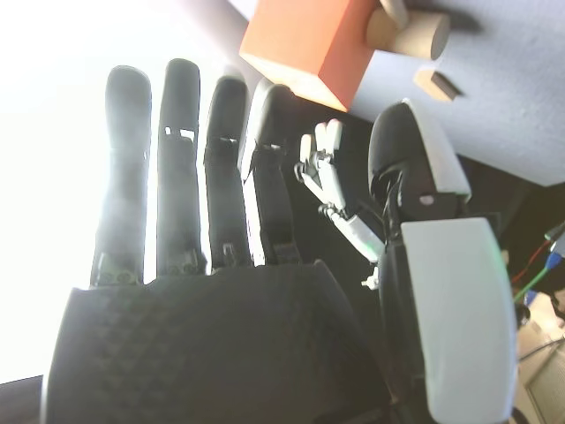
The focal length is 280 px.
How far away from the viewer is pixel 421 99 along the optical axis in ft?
1.473

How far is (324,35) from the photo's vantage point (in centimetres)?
24.6
